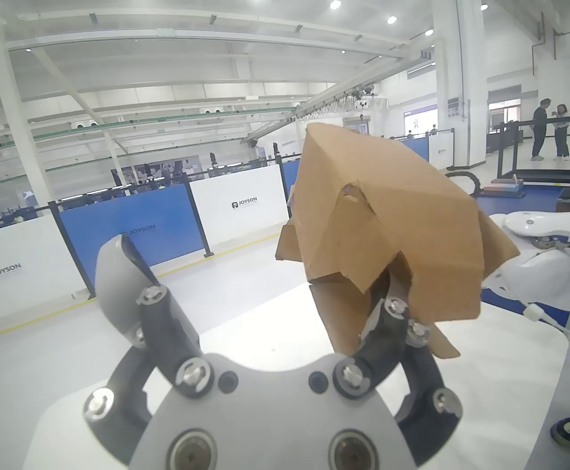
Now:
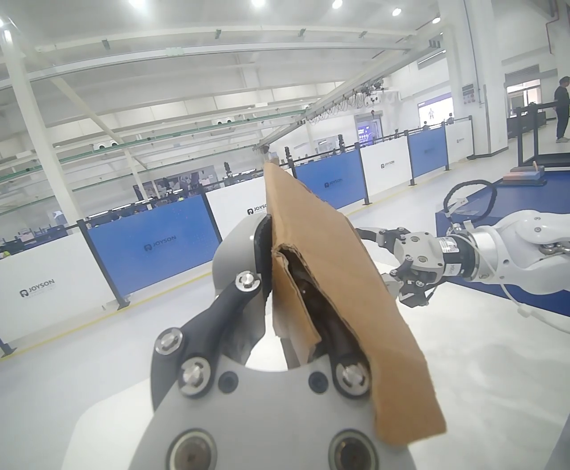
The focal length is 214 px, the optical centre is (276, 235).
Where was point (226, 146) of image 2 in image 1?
[213, 136]
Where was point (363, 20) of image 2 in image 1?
[359, 24]
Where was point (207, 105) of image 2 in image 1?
[195, 92]
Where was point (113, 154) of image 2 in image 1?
[92, 135]
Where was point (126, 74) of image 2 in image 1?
[112, 51]
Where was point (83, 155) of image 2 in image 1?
[59, 134]
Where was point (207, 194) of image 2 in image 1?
[191, 183]
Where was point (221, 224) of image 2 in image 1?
[203, 217]
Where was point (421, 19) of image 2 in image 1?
[415, 29]
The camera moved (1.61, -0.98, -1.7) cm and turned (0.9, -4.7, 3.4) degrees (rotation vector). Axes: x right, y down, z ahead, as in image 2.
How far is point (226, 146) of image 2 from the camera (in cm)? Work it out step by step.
Same point in image 1: (213, 136)
Lens distortion: small
Without the rotation = (213, 136) rotated by (-0.9, 4.7, -3.4) degrees = (227, 145)
Disparity in x = 227 − 226 = 1 px, too small to triangulate
Depth ≈ 571.8 cm
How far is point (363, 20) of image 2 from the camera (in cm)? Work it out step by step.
Same point in image 1: (359, 24)
Lens distortion: too large to triangulate
Depth ≈ 426.0 cm
